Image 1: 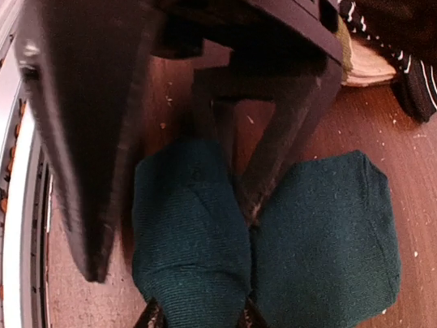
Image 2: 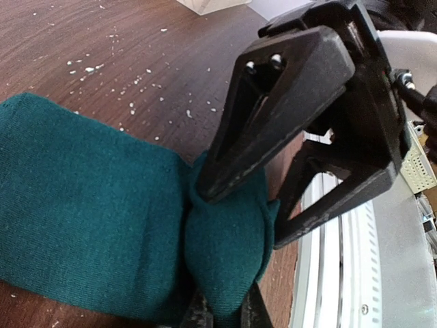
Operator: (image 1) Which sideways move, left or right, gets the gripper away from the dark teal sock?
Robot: Left
